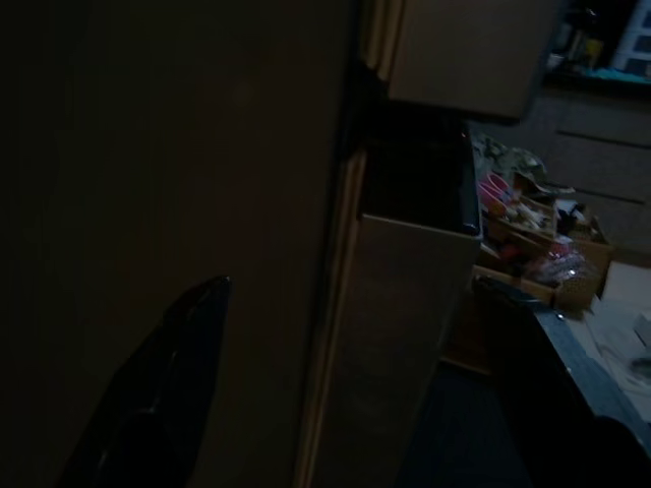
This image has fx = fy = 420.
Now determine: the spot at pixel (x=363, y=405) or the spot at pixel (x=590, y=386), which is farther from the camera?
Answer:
The spot at pixel (x=363, y=405)
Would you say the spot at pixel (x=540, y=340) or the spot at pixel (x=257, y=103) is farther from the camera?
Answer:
The spot at pixel (x=257, y=103)
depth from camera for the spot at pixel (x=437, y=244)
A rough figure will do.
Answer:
Approximately 6in
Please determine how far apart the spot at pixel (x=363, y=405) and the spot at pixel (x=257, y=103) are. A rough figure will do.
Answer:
Approximately 6in
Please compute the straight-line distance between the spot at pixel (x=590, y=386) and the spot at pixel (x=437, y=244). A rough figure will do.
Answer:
Approximately 3in
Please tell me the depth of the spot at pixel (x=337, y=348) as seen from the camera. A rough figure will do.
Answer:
Approximately 7in
